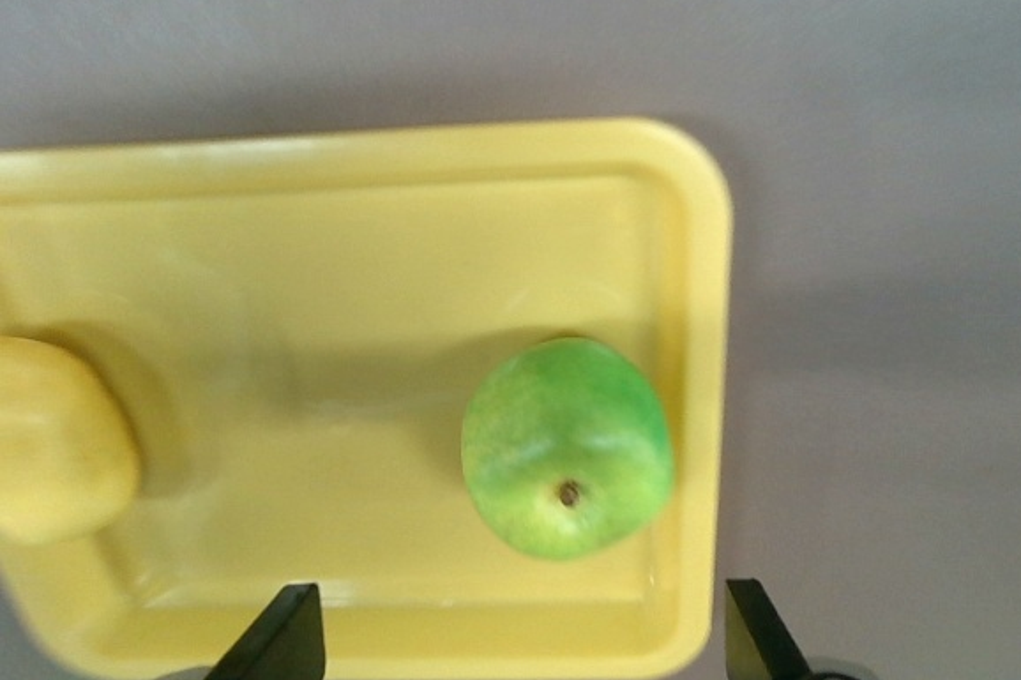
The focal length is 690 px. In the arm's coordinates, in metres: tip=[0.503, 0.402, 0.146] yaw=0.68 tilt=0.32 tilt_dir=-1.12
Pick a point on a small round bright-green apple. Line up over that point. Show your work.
Small round bright-green apple: at (567, 440)
Spot straight below the gripper: (550, 434)
Gap right in the picture ≈ 0.007 m
Gap up in the picture ≈ -0.001 m
Picture right, in the arm's axes = (cos(yaw), sin(yaw)) = (cos(0.68), sin(0.68)) = (0.778, 0.629)
Picture up, in the arm's axes = (-sin(yaw), cos(yaw)) = (-0.629, 0.778)
Move = gap right * picture right + gap up * picture up = 0.007 * (0.778, 0.629) + (-0.001) * (-0.629, 0.778) = (0.006, 0.004) m
New position = tip + move = (0.503, 0.402) + (0.006, 0.004) = (0.509, 0.406) m
Distance to move = sqrt(0.006^2 + 0.004^2) = 0.007 m
Lined up already (within 0.02 m)? 0.007 < 0.02, so yes
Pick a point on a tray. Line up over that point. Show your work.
Tray: at (292, 306)
Spot straight below the gripper: (550, 434)
Gap right in the picture ≈ -0.112 m
Gap up in the picture ≈ 0.021 m
Picture right, in the arm's axes = (cos(yaw), sin(yaw)) = (cos(0.68), sin(0.68)) = (0.778, 0.629)
Picture up, in the arm's axes = (-sin(yaw), cos(yaw)) = (-0.629, 0.778)
Move = gap right * picture right + gap up * picture up = -0.112 * (0.778, 0.629) + 0.021 * (-0.629, 0.778) = (-0.100, -0.054) m
New position = tip + move = (0.503, 0.402) + (-0.100, -0.054) = (0.403, 0.348) m
Distance to move = sqrt((-0.100)^2 + (-0.054)^2) = 0.114 m
Lined up already (within 0.02 m)? 0.114 >= 0.02, so no
